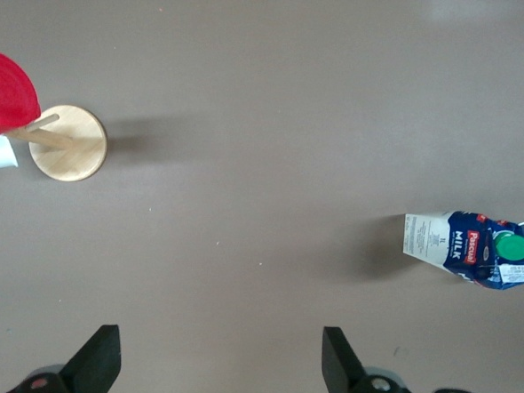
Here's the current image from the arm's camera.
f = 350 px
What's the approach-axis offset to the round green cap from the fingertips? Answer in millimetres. about 257 mm
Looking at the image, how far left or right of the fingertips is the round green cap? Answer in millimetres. 338 mm right
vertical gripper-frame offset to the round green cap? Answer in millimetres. 7 mm up
